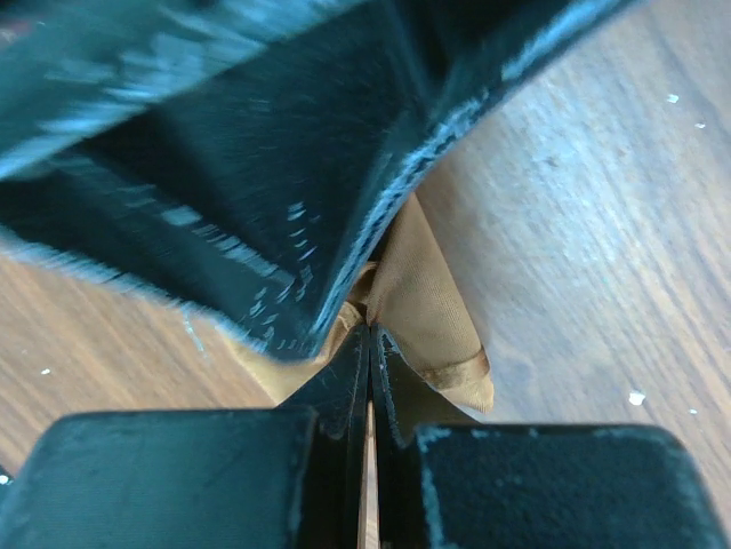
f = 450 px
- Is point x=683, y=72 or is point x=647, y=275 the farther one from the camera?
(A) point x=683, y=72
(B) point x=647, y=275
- B
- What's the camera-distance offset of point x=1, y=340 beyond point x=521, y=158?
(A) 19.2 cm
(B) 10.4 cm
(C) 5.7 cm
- C
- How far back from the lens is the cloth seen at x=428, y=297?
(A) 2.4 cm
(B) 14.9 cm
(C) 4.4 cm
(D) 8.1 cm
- B
